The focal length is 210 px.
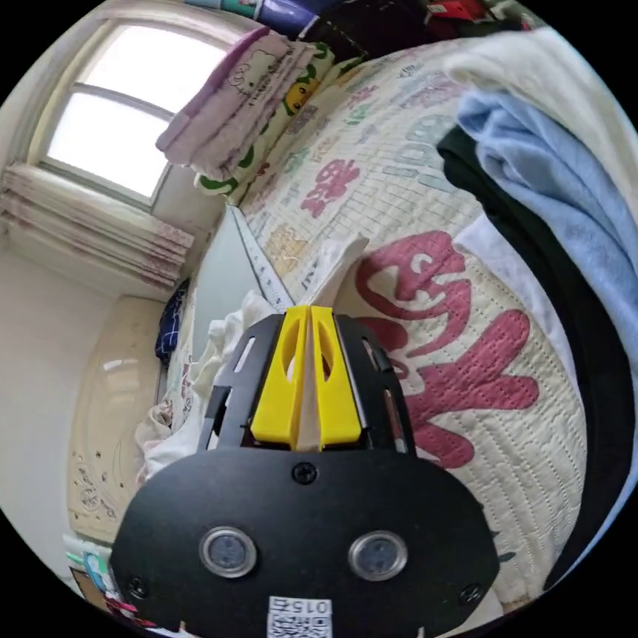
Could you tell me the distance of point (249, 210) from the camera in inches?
40.74

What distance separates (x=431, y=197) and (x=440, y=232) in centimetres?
7.3

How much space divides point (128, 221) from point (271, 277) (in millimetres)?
2313

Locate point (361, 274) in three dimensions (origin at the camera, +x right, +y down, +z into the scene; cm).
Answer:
(7.4, -7.5, 35.2)

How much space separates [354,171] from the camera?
0.443 meters

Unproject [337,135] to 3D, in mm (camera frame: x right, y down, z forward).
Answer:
(75, -637, 560)

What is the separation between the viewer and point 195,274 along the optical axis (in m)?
2.055

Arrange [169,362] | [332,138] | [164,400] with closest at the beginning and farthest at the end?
[332,138]
[164,400]
[169,362]

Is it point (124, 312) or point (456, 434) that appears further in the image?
point (124, 312)

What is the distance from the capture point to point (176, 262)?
2.118 meters

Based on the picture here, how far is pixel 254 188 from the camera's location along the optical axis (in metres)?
1.144

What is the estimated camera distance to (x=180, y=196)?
174.0 centimetres

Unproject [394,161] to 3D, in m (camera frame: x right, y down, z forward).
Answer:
(0.164, -0.327, 0.351)

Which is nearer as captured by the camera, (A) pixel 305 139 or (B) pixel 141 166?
(A) pixel 305 139

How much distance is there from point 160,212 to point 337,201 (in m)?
2.425

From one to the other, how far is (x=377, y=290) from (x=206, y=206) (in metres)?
2.464

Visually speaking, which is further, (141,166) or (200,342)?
(141,166)

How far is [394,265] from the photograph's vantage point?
309 millimetres

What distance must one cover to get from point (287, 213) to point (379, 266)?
0.459 m

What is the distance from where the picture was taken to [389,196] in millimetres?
344

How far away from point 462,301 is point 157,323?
3.067m

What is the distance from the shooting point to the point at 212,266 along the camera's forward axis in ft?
4.224

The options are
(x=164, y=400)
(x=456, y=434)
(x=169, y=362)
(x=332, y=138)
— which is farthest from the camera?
(x=169, y=362)
